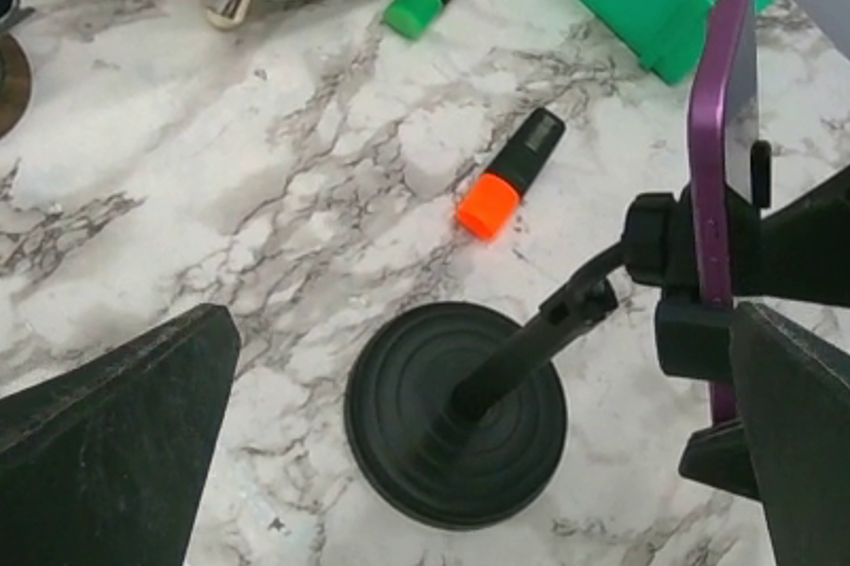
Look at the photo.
If someone accidentally deleted half the image and the phone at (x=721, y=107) survived, which half went, left or right?
=> left
If someone said the camera shows the phone on the gripper's left, would you agree or disagree?
=> disagree
